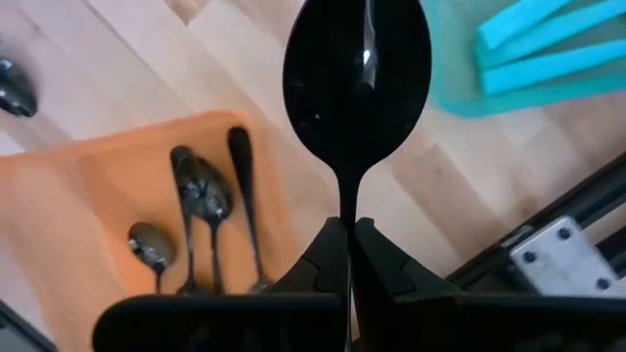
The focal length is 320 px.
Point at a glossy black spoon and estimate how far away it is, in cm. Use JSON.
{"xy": [357, 57], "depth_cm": 8.9}
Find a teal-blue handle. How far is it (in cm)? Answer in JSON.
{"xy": [518, 74], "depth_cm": 21.9}
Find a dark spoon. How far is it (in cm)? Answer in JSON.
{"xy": [240, 147], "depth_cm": 25.3}
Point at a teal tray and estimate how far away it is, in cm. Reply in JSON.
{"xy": [457, 16], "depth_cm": 22.6}
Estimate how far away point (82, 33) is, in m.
0.242
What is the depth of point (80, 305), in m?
0.303
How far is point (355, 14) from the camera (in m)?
0.086
